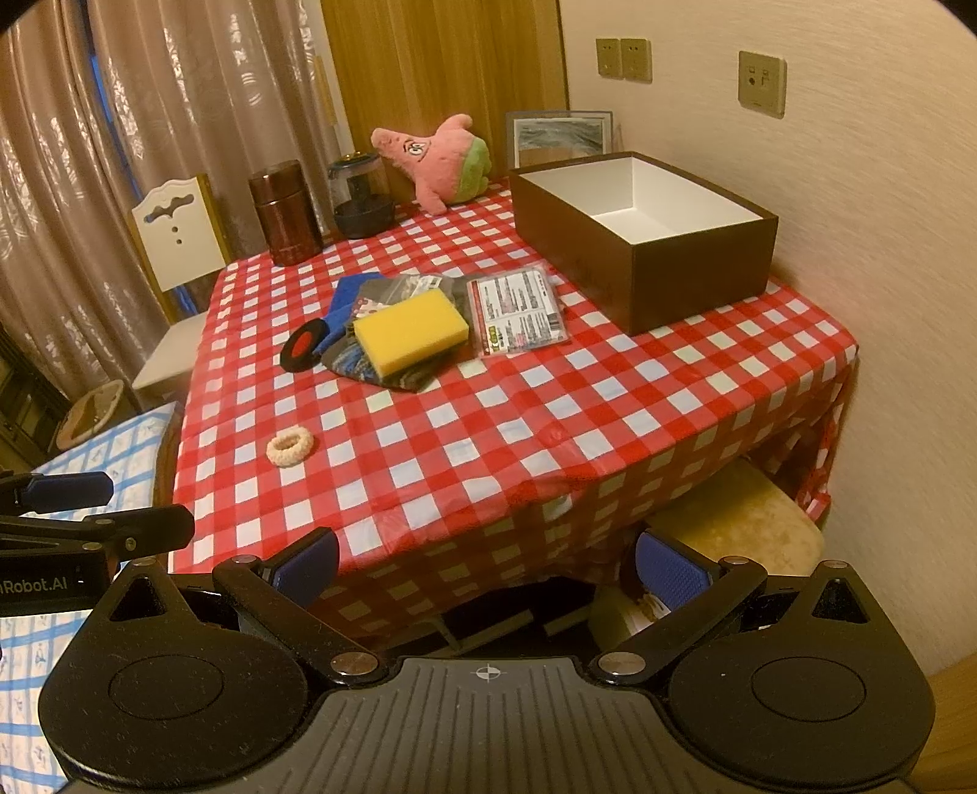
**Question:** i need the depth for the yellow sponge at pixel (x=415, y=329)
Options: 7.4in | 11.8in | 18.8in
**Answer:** 18.8in

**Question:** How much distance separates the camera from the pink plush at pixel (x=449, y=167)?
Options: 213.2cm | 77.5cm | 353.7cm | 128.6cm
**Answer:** 77.5cm

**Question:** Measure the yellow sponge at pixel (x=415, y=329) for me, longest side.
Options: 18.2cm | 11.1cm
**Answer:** 11.1cm

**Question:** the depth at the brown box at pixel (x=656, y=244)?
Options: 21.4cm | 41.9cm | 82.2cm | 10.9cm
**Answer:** 41.9cm

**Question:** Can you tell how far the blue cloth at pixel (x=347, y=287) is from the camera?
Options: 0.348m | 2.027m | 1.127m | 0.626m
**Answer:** 0.626m

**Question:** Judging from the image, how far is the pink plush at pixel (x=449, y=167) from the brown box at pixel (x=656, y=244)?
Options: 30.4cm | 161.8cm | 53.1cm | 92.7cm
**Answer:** 53.1cm

